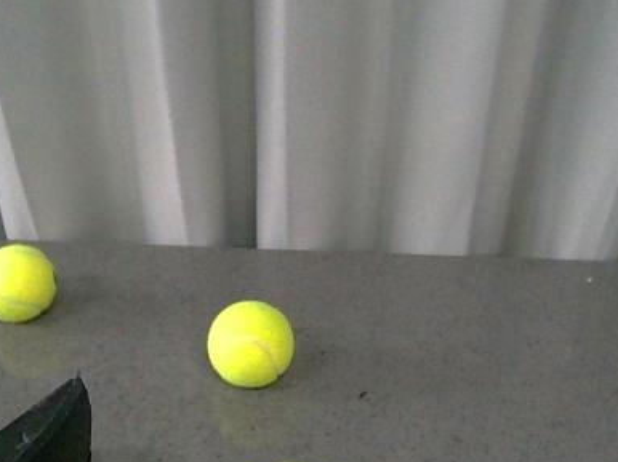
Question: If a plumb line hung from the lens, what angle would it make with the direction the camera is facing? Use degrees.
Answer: 63°

